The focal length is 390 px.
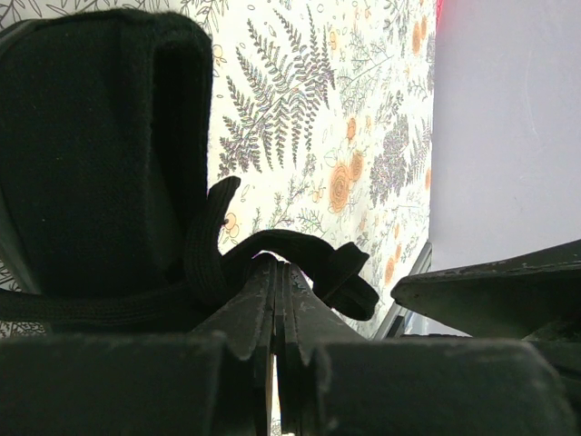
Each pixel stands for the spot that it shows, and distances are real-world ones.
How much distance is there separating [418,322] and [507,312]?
1.839 ft

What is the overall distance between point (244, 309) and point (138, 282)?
0.032 metres

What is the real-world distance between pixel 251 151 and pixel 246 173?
1.3 cm

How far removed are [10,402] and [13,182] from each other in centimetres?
8.4

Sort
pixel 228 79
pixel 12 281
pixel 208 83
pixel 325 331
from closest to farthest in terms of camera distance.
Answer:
pixel 325 331 < pixel 208 83 < pixel 12 281 < pixel 228 79

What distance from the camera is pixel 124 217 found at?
0.097 m

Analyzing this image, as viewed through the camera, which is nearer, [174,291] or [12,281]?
[174,291]

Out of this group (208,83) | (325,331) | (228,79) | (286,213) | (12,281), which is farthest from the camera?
(286,213)

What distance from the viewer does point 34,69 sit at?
9.0cm

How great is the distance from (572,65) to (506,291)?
0.566 m

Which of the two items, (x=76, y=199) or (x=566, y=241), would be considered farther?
(x=566, y=241)

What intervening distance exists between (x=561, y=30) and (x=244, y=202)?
557 mm

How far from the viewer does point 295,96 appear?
0.887 ft

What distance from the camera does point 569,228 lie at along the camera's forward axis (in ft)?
2.058

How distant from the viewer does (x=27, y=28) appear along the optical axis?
0.318ft

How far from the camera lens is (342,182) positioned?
1.177ft

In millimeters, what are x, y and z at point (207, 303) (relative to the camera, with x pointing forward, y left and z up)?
(107, 23, -24)

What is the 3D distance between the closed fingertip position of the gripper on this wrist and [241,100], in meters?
0.115

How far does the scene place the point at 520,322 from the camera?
0.146 meters

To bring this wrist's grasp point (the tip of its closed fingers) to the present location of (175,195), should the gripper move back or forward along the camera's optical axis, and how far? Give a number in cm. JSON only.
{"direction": "back", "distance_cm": 3.2}

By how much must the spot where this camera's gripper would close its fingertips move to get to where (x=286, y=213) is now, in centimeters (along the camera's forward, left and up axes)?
(13.1, -0.1, 2.3)

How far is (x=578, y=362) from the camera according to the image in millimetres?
102

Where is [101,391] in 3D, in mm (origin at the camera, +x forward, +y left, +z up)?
(30, 15, -14)

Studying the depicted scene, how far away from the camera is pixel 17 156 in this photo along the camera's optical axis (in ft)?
0.306

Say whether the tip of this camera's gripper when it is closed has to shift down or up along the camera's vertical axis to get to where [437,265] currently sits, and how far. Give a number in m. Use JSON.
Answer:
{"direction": "down", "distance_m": 0.074}

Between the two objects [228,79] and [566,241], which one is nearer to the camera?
[228,79]

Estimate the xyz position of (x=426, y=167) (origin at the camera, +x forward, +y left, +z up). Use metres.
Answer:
(0.645, -0.223, 0.083)
